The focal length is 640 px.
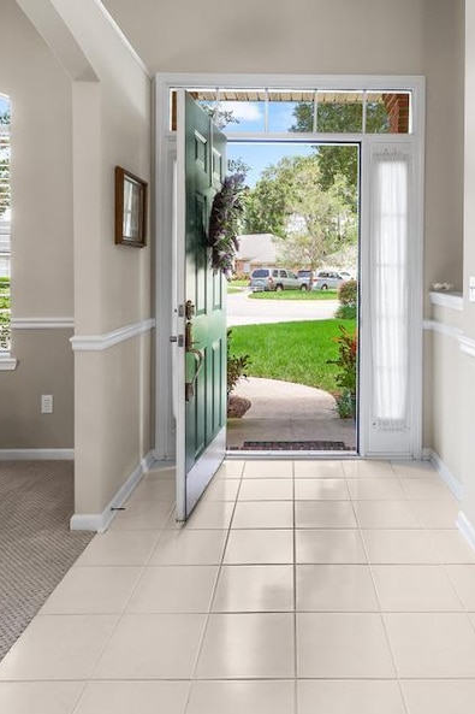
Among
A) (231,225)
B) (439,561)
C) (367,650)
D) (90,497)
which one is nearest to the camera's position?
(367,650)

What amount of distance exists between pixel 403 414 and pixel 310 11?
270 centimetres

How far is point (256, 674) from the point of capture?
205cm

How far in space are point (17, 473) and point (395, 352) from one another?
251 cm

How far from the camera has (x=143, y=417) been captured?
415 centimetres

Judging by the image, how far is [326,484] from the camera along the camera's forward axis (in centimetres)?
380

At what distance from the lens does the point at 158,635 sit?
228 cm

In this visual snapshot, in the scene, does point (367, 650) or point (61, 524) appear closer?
point (367, 650)

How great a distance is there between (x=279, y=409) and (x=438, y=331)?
3482 mm

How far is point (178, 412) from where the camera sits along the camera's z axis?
3.30m

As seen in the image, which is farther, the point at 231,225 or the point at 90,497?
the point at 231,225

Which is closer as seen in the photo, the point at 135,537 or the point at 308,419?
the point at 135,537

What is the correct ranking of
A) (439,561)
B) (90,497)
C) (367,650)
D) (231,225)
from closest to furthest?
(367,650) → (439,561) → (90,497) → (231,225)

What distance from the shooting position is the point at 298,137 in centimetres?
398

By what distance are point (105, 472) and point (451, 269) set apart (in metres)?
2.48

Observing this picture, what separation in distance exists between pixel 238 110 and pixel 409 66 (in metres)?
1.18

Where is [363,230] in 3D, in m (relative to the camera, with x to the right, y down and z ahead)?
(0.84, -0.84, 4.10)

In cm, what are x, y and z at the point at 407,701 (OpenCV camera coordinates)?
(50, 99, 190)

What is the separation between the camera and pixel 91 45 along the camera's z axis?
9.73ft

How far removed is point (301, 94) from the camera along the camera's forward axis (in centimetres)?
408

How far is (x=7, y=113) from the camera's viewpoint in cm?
426

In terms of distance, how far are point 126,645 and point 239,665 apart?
0.39 metres

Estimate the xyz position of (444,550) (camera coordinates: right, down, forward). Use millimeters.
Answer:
(935, 868, 2872)
